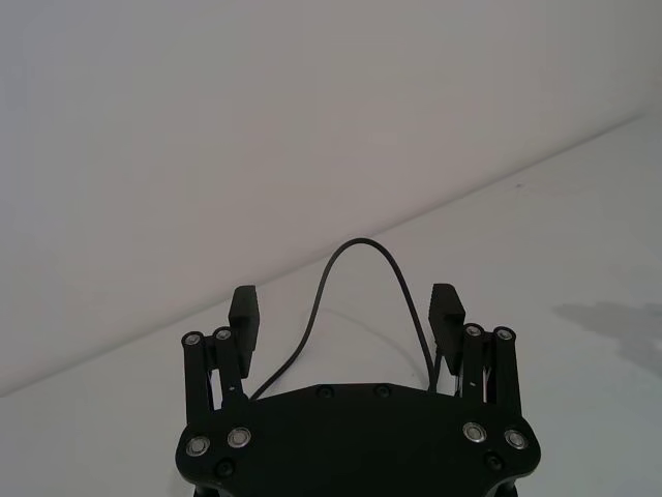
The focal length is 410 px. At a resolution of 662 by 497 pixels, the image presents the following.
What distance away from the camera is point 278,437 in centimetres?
10.3

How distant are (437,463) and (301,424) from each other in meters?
0.035

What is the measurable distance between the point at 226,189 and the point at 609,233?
1.348ft

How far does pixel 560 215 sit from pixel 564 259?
3.61 inches

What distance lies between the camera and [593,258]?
1.324ft

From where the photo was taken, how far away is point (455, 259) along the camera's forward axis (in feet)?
1.477

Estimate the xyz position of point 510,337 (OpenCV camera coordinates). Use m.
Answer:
(0.064, 0.031, 0.145)

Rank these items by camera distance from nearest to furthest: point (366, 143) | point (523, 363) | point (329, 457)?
point (329, 457)
point (523, 363)
point (366, 143)

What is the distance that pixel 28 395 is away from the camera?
1.341ft

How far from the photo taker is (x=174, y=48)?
0.341 meters

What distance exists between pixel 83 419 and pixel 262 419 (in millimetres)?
352

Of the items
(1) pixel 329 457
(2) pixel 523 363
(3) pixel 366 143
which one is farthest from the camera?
(3) pixel 366 143

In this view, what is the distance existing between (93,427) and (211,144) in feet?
0.919

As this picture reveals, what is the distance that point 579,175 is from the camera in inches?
21.83

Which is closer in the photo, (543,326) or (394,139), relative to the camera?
(543,326)

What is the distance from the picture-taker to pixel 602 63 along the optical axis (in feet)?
1.884

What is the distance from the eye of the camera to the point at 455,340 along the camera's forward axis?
15.1 cm

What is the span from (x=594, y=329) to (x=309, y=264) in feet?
1.013

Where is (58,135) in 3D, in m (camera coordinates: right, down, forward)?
(-0.217, -0.092, 0.322)

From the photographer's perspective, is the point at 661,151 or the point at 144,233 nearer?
the point at 144,233

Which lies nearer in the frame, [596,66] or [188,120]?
[188,120]

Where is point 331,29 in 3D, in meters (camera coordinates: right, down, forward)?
(0.001, -0.208, 0.382)

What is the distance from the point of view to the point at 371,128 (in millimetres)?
458
